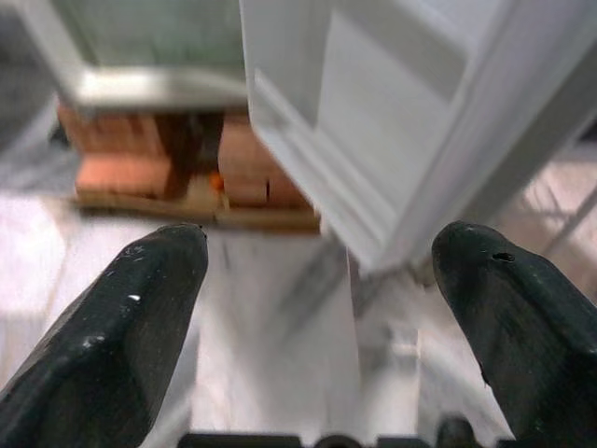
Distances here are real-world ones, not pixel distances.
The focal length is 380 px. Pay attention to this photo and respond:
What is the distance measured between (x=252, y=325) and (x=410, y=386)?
348 millimetres

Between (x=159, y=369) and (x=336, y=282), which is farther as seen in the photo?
(x=336, y=282)

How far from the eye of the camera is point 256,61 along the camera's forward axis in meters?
0.535

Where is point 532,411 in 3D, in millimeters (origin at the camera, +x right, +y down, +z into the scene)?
(41, 33, 67)

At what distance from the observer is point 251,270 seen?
86.8 centimetres

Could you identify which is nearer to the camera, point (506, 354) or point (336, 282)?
point (506, 354)

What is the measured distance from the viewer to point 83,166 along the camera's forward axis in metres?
0.905

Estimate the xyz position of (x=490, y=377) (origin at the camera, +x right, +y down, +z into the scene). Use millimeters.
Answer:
(40, 32, 79)

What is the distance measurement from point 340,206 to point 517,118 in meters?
0.292

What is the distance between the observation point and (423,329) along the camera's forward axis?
0.818 m

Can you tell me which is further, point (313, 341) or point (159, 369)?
point (313, 341)

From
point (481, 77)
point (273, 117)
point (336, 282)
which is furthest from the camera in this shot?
point (336, 282)

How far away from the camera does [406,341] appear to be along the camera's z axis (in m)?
0.805

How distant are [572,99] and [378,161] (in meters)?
0.251

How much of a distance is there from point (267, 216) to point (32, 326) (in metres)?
0.545

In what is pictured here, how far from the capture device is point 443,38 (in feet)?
0.974

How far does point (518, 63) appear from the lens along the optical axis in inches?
9.70

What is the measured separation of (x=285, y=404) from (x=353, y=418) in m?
0.132

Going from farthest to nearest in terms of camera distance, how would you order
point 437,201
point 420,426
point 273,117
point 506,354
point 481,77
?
1. point 420,426
2. point 273,117
3. point 437,201
4. point 481,77
5. point 506,354

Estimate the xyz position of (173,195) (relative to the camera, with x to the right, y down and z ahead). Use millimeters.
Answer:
(-309, -71, 926)

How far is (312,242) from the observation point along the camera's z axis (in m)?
0.906

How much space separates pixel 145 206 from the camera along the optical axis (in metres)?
0.882

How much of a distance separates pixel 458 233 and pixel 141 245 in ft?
0.242
